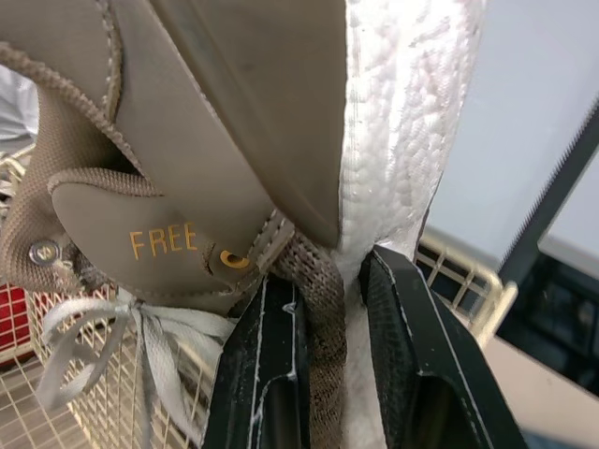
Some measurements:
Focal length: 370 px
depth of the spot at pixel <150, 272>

10.0 centimeters.

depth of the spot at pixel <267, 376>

6.1 centimeters.

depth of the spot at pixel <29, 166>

10.0 centimeters.

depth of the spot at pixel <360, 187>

7.5 centimeters.

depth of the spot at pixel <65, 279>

11.3 centimeters.

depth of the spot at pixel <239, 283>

9.3 centimeters.

